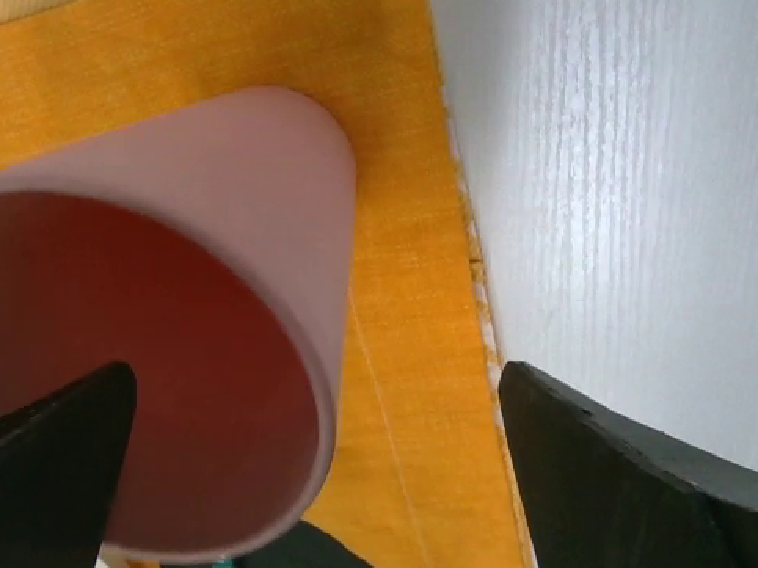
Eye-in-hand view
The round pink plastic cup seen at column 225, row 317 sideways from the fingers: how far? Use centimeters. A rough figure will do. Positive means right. -3
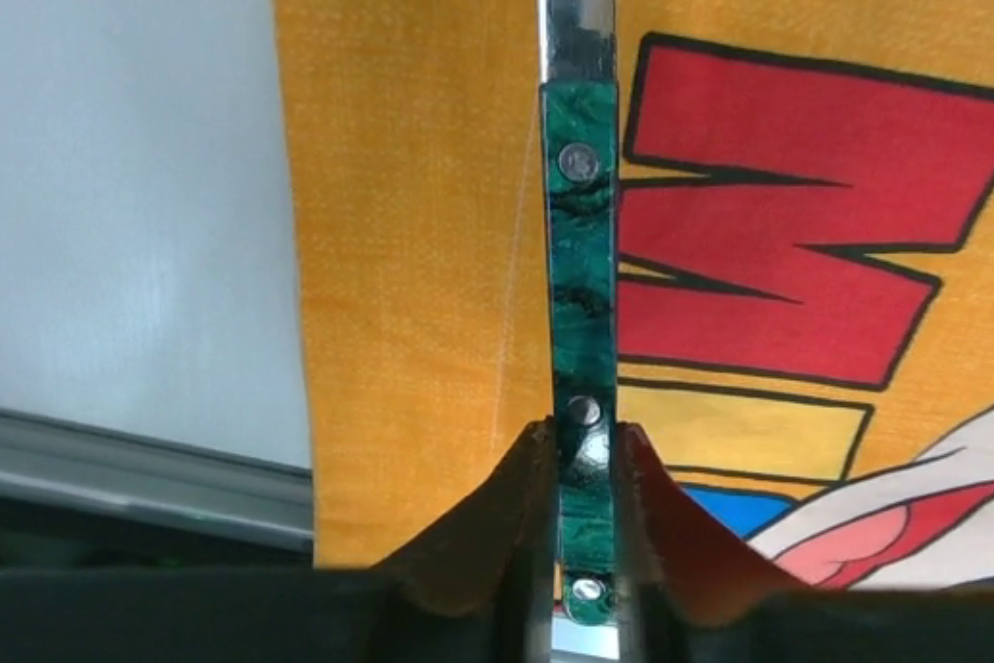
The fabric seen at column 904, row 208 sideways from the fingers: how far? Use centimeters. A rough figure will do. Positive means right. +7
